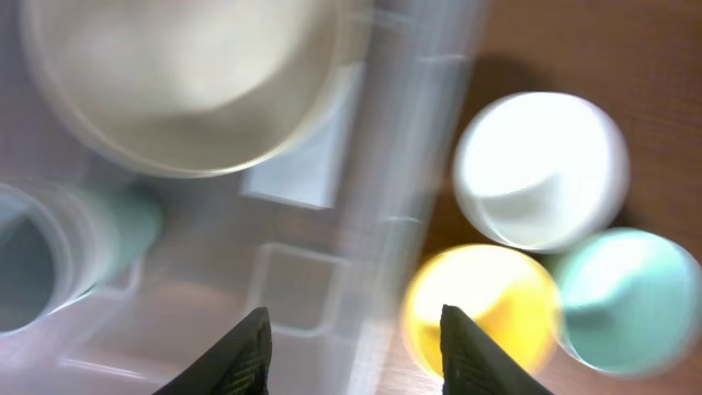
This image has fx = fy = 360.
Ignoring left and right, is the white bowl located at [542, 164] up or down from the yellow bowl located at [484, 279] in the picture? up
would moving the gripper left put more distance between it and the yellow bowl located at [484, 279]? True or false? true
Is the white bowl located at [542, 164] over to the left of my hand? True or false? false
